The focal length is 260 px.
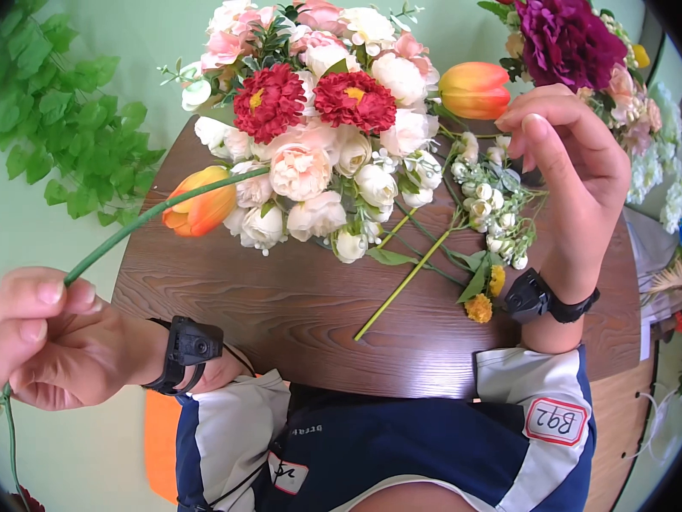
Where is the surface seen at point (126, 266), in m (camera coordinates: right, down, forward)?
(-0.476, 0.026, 0.438)

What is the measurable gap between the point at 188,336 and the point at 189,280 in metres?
0.289

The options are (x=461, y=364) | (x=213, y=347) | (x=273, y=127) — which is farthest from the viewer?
(x=461, y=364)

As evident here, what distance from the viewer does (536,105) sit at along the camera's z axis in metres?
0.084

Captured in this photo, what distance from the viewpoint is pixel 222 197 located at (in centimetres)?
13.3

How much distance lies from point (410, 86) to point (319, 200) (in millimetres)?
85

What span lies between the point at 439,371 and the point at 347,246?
253mm

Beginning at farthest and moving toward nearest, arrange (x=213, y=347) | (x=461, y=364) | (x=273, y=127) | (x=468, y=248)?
1. (x=468, y=248)
2. (x=461, y=364)
3. (x=213, y=347)
4. (x=273, y=127)

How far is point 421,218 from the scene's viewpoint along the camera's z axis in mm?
394

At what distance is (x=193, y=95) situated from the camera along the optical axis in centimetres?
12.4

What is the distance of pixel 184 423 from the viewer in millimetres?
206

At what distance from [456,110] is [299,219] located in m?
0.117

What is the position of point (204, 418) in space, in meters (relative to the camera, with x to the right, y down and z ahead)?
(-0.142, 0.173, 0.208)

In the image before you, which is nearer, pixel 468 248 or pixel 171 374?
pixel 171 374

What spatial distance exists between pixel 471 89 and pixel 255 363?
39.7cm

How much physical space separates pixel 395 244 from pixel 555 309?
0.800 ft

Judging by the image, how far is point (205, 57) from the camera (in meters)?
0.115

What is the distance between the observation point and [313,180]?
0.462 ft

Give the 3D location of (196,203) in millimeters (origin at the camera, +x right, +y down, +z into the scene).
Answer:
(-75, -27, 120)

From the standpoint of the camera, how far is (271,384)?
29.7 centimetres

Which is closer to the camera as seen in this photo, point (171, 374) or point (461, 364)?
point (171, 374)

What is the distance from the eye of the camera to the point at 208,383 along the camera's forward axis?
222mm
